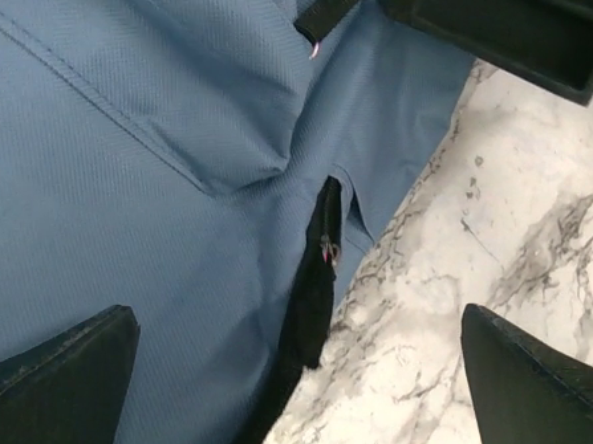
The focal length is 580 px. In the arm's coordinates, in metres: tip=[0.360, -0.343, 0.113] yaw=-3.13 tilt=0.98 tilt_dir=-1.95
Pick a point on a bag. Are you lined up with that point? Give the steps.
Bag: at (23, 118)
Spot straight below the gripper: (231, 303)
Offset right in the image ≈ -0.062 m
Offset up in the image ≈ 0.053 m
Image right, in the arm's axes = (cos(yaw), sin(yaw)) = (cos(-3.13), sin(-3.13)) = (-1.000, -0.012)
Image up, in the arm's axes = (-sin(yaw), cos(yaw)) = (0.012, -1.000)
Move = offset right * image right + offset up * image up = -0.062 * (-1.000, -0.012) + 0.053 * (0.012, -1.000) = (0.063, -0.052) m
Target = tip + move = (0.360, -0.343) + (0.063, -0.052) = (0.423, -0.395) m
Length of the move = sqrt(0.063^2 + (-0.052)^2) = 0.082 m
Lined up (within 0.02 m)? 0.082 >= 0.02, so no
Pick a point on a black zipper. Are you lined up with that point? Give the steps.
Black zipper: at (323, 265)
Spot straight below the gripper: (231, 303)
Offset right in the image ≈ 0.025 m
Offset up in the image ≈ 0.012 m
Image right, in the arm's axes = (cos(yaw), sin(yaw)) = (cos(-3.13), sin(-3.13)) = (-1.000, -0.012)
Image up, in the arm's axes = (-sin(yaw), cos(yaw)) = (0.012, -1.000)
Move = offset right * image right + offset up * image up = 0.025 * (-1.000, -0.012) + 0.012 * (0.012, -1.000) = (-0.025, -0.012) m
Target = tip + move = (0.360, -0.343) + (-0.025, -0.012) = (0.335, -0.355) m
Length of the move = sqrt((-0.025)^2 + (-0.012)^2) = 0.028 m
Lined up (within 0.02 m)? 0.028 >= 0.02, so no
